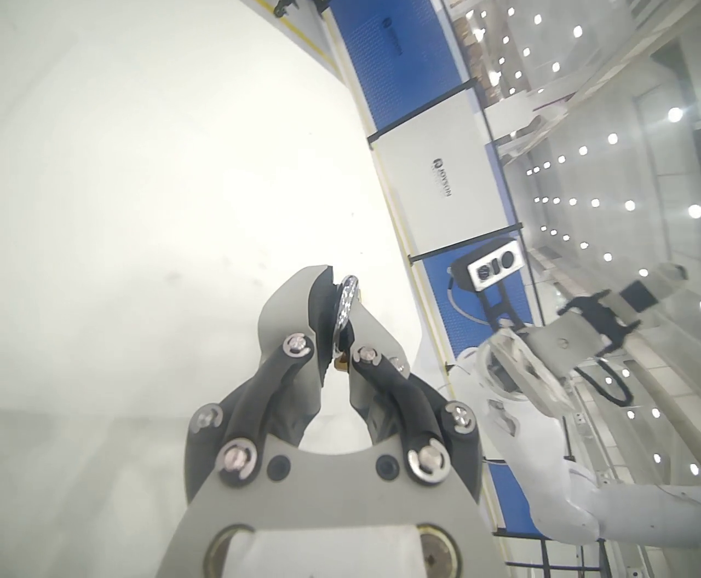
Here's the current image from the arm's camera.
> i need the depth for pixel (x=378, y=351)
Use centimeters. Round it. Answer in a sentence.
The depth of pixel (x=378, y=351) is 9 cm.
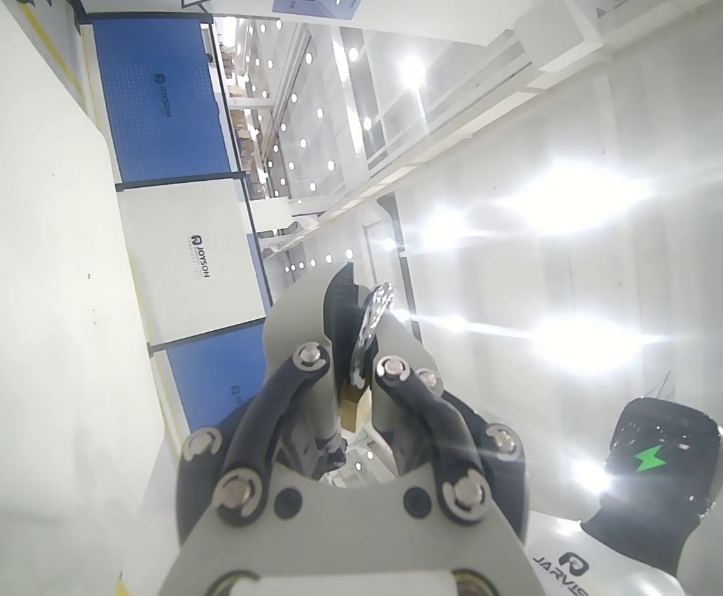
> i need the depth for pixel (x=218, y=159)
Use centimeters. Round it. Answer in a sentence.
The depth of pixel (x=218, y=159) is 281 cm.
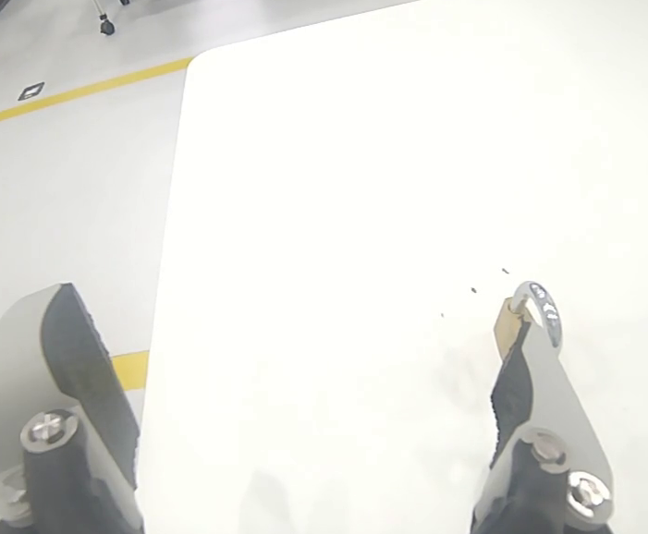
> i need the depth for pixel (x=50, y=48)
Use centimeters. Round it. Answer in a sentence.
The depth of pixel (x=50, y=48) is 232 cm.
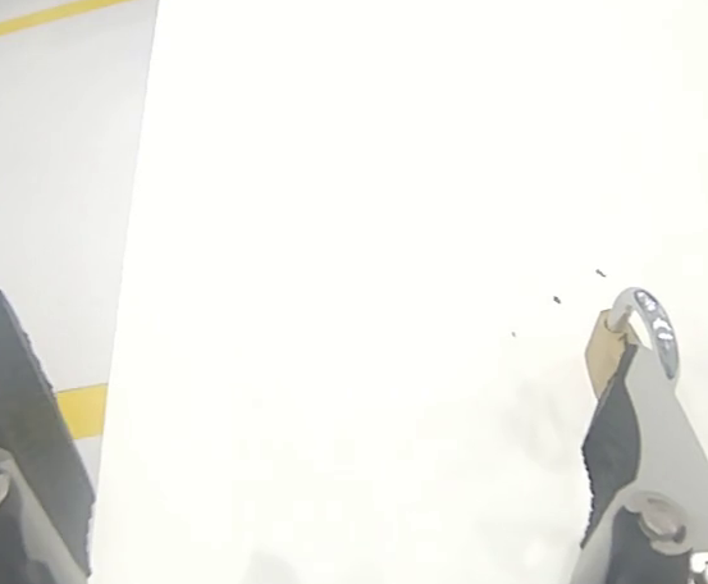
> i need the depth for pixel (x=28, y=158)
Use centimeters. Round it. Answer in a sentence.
The depth of pixel (x=28, y=158) is 148 cm.
